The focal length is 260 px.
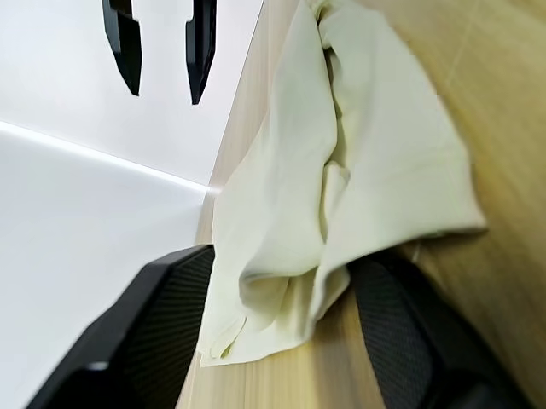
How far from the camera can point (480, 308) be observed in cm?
7.2

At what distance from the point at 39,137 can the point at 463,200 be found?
1.035 meters

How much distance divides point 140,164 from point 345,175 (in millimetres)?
902

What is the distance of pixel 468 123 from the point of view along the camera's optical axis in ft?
0.279

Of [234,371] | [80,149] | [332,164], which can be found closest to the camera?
[332,164]

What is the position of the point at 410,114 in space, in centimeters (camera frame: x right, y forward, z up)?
(4.3, 8.4, 3.5)

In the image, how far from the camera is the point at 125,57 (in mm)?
188

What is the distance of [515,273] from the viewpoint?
0.220 ft

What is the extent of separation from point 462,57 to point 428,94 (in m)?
0.028

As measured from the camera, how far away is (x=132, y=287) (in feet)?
0.211

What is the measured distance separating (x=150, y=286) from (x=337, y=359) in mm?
78

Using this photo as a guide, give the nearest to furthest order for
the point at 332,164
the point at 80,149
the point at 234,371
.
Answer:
the point at 332,164, the point at 234,371, the point at 80,149

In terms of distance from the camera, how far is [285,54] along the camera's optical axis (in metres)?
0.157

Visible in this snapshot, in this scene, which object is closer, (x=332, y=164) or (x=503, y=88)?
(x=503, y=88)

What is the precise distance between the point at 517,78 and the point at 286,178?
0.293 ft

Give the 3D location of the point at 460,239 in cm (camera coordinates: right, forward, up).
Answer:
(5.6, 7.9, -0.6)

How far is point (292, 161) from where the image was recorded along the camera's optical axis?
0.131 metres

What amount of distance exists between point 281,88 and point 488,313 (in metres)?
0.143

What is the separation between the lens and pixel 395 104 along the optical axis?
88mm

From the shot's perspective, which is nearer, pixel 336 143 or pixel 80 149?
pixel 336 143

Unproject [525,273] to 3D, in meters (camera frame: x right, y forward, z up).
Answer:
(0.064, 0.065, -0.013)

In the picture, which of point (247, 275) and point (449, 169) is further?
point (247, 275)

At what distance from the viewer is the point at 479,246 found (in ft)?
0.246
